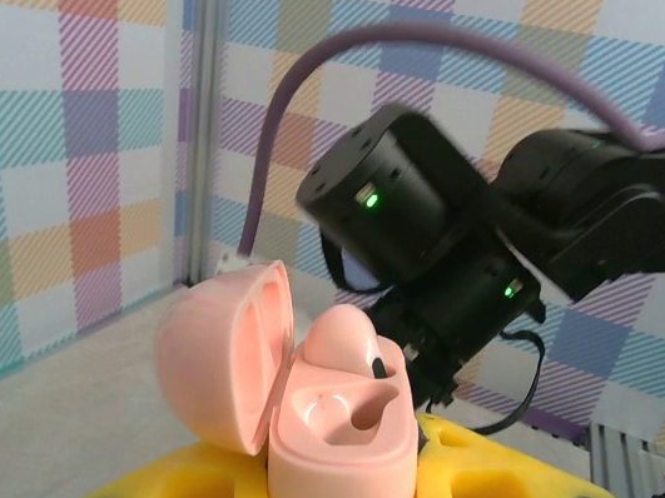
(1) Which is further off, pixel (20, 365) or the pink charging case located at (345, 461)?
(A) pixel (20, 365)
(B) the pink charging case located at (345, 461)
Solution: A
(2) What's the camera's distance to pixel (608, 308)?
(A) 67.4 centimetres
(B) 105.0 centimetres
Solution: A
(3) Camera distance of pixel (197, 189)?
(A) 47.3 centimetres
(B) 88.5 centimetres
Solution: B
